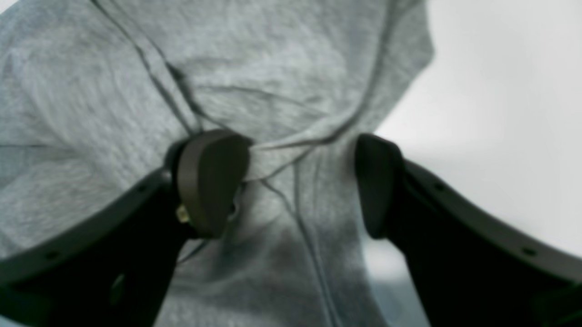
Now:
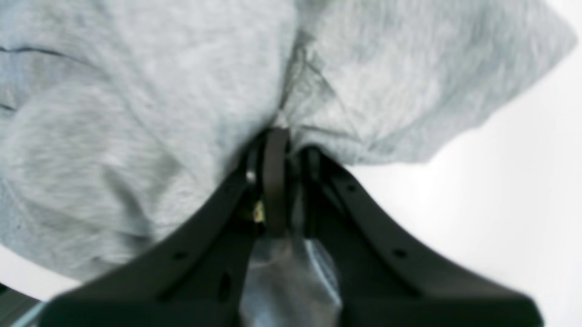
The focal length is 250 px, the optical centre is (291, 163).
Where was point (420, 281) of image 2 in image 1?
on the gripper
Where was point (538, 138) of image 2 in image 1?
[429, 141]
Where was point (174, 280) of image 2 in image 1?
on the gripper
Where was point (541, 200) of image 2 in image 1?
hidden
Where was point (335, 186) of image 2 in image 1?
on the gripper
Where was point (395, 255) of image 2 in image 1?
on the gripper
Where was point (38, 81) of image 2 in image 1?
out of view
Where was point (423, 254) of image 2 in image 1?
on the gripper
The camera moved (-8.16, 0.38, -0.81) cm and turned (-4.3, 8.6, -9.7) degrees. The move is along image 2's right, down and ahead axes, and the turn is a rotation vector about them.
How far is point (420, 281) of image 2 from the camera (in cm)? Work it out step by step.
Match in image 1: it moves with the camera, so can't triangulate
Estimated depth ≈ 4.9 cm
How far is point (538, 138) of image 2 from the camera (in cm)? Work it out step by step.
Match in image 1: (429, 141)
Lens distortion: small
Without the rotation = (429, 141) rotated by (4.3, -8.6, 9.7) degrees = (387, 143)
Parallax in x = 387 - 538 = -151 px
Pixels from centre = 387 - 291 = 96 px
Depth = (focal length · move right - pixels from centre · move ahead) / parallax = (250 · (-8.16) - 96 · (-0.81)) / (-151) = (-2040 - (-77.76)) / (-151) = -1962.24 / (-151) = 13.0 cm
